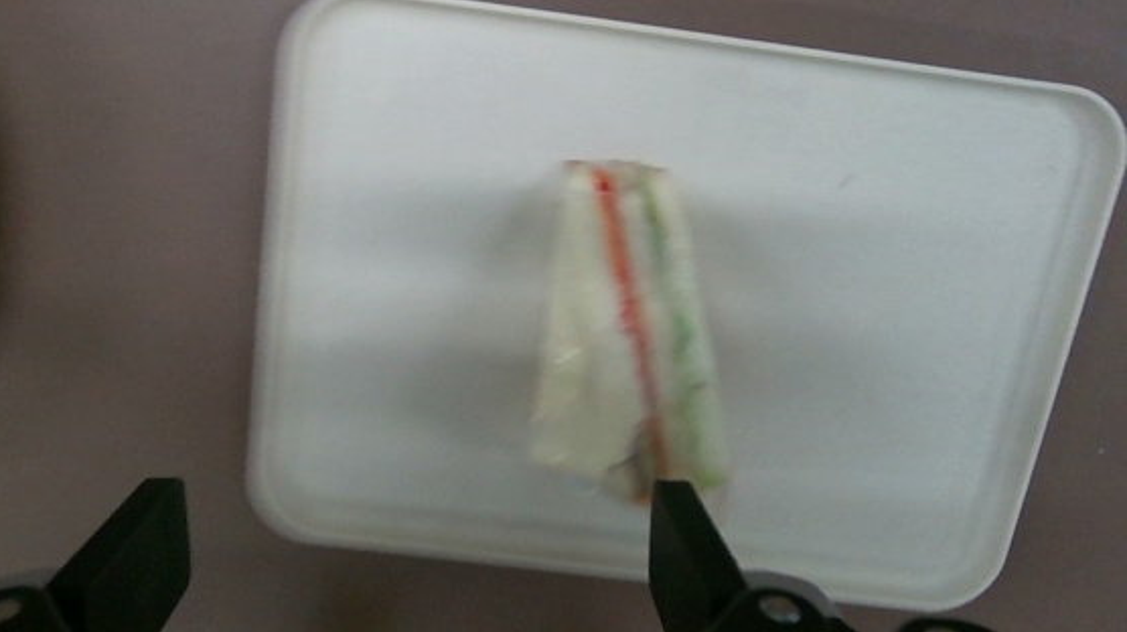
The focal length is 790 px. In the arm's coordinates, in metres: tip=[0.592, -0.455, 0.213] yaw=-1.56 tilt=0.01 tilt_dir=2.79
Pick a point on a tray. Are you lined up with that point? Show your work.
Tray: pixel (418, 185)
Going straight down, the gripper lands at: (457, 270)
Offset right in the picture ≈ -0.018 m
Offset up in the picture ≈ 0.039 m
Picture right, in the arm's axes = (cos(yaw), sin(yaw)) = (cos(-1.56), sin(-1.56)) = (0.011, -1.000)
Picture up, in the arm's axes = (-sin(yaw), cos(yaw)) = (1.000, 0.011)
Move = offset right × picture right + offset up × picture up = -0.018 × (0.011, -1.000) + 0.039 × (1.000, 0.011) = (0.039, 0.018) m
Target = tip + move = (0.592, -0.455) + (0.039, 0.018) = (0.631, -0.437) m
Distance to move = √(0.039² + 0.018²) = 0.043 m
Lined up (within 0.02 m)? 0.043 ≥ 0.02, so no
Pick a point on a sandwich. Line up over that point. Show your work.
Sandwich: pixel (627, 341)
Going straight down, the gripper lands at: (457, 270)
Offset right in the picture ≈ 0.080 m
Offset up in the picture ≈ -0.035 m
Picture right, in the arm's axes = (cos(yaw), sin(yaw)) = (cos(-1.56), sin(-1.56)) = (0.011, -1.000)
Picture up, in the arm's axes = (-sin(yaw), cos(yaw)) = (1.000, 0.011)
Move = offset right × picture right + offset up × picture up = 0.080 × (0.011, -1.000) + (-0.035) × (1.000, 0.011) = (-0.034, -0.080) m
Target = tip + move = (0.592, -0.455) + (-0.034, -0.080) = (0.558, -0.535) m
Distance to move = √((-0.034)² + (-0.080)²) = 0.087 m
Already lined up (within 0.02 m)? 0.087 ≥ 0.02, so no
